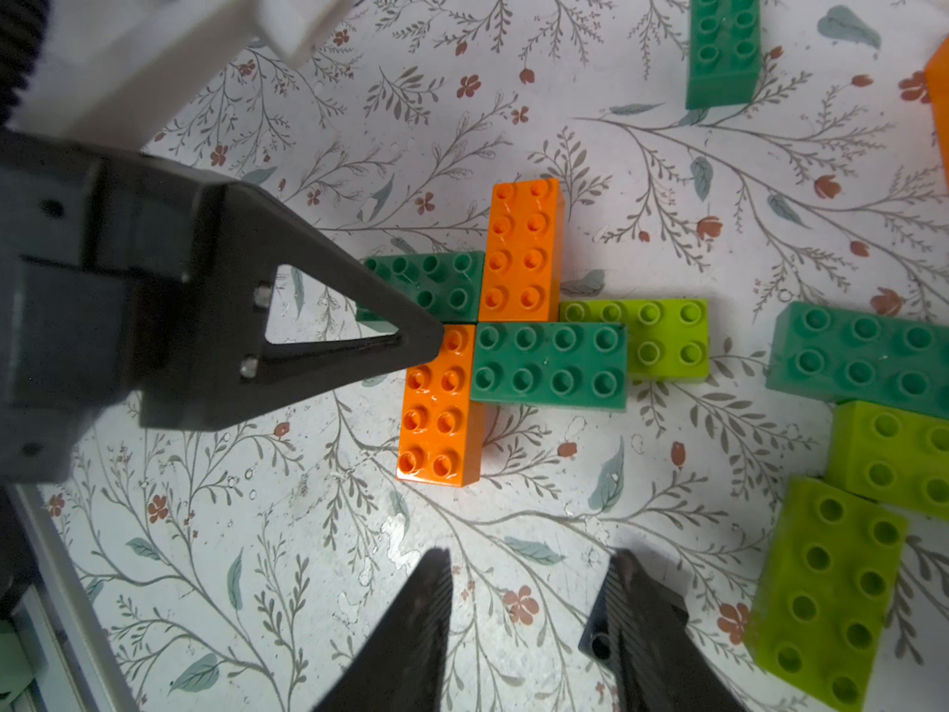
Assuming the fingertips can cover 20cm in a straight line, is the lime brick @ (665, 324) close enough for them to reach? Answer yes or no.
yes
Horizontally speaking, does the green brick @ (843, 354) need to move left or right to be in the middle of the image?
left
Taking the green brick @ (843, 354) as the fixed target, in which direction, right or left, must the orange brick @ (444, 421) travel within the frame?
right
